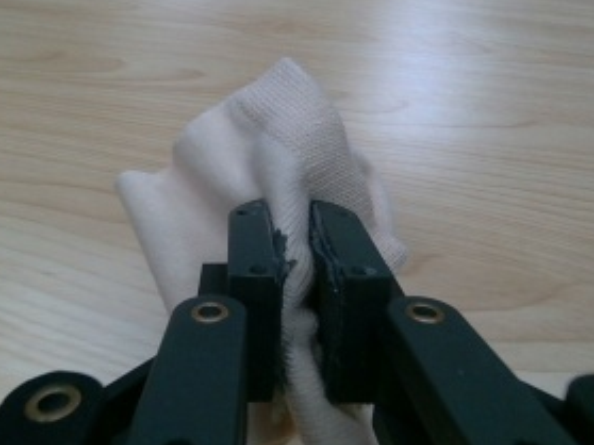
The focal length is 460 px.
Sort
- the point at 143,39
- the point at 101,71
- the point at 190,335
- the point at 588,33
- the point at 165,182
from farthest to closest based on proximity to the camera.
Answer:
the point at 588,33
the point at 143,39
the point at 101,71
the point at 165,182
the point at 190,335

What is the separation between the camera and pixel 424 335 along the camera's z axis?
6.8cm

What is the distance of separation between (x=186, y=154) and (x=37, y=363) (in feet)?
0.320

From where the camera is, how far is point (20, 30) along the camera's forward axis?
11.23 inches

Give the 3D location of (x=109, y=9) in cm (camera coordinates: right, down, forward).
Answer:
(-12.9, -14.7, 30.4)

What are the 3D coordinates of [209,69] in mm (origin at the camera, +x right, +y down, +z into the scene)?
(-52, -90, 267)

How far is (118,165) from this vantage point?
0.719ft

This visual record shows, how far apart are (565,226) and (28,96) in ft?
0.914

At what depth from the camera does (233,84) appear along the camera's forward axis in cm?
26.0

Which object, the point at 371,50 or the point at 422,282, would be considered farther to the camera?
the point at 371,50

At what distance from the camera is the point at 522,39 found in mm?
297

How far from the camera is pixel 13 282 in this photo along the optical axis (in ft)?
0.587

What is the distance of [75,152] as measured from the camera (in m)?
0.223

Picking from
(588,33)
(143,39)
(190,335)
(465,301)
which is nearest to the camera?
(190,335)

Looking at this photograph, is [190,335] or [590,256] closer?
[190,335]

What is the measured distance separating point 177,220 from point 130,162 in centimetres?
11.1

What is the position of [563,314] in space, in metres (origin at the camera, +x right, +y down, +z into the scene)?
(0.101, 0.035, 0.186)

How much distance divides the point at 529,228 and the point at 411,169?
5.6 cm

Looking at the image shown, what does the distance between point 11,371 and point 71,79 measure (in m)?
0.172

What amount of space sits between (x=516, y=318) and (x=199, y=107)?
0.179m

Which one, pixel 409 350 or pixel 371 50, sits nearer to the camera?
pixel 409 350

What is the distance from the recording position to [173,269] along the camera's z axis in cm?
12.1

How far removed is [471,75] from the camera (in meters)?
0.273
